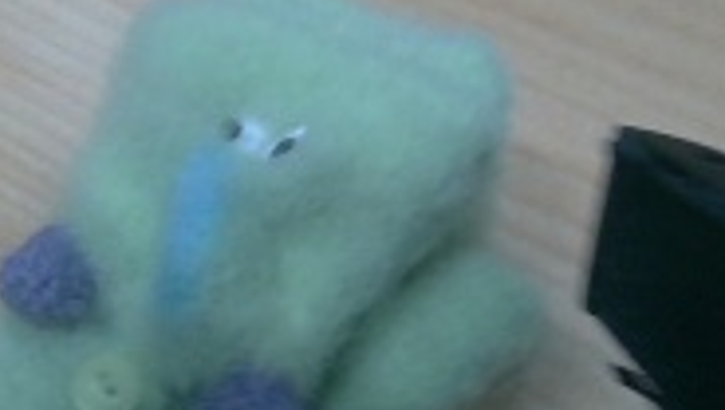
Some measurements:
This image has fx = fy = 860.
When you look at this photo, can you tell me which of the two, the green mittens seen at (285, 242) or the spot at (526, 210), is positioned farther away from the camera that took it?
I think the spot at (526, 210).
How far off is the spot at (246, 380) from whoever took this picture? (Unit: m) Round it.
I'd estimate 0.13m.
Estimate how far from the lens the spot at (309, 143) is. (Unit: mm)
Around 135mm.
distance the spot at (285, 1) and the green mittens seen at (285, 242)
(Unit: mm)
They're about 47mm apart.
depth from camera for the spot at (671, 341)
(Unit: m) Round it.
Approximately 0.09m.
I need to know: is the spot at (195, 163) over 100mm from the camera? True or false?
true
